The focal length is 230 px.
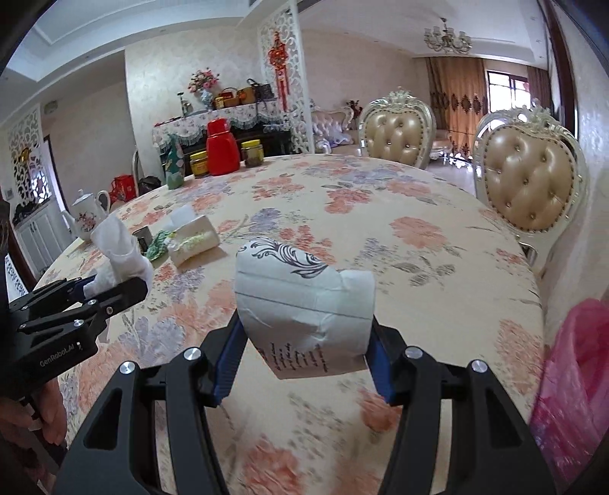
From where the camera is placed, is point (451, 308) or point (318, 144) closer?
point (451, 308)

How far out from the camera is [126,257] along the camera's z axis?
12.2cm

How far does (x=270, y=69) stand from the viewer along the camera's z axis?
89.82 inches

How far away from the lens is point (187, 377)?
6.1 cm

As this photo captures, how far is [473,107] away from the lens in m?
3.25

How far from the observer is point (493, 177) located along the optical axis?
2.192 feet

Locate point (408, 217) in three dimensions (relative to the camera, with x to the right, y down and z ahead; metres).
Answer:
(0.190, -0.060, 0.395)

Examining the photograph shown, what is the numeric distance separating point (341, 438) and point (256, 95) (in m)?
3.05

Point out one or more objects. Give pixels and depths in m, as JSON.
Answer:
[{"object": "crumpled paper cup", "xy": [301, 301], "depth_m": 0.093}]

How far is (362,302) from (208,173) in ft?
3.35

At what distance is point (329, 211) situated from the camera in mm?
449

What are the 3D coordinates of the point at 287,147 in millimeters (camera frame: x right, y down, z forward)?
(-206, -1264, 2680)

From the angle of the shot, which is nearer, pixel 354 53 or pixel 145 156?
pixel 145 156

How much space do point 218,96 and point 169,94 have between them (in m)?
0.62

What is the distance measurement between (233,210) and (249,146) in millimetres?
490

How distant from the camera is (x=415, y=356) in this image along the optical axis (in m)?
0.07

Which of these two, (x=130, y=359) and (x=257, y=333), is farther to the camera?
(x=130, y=359)

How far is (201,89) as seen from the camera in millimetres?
2076
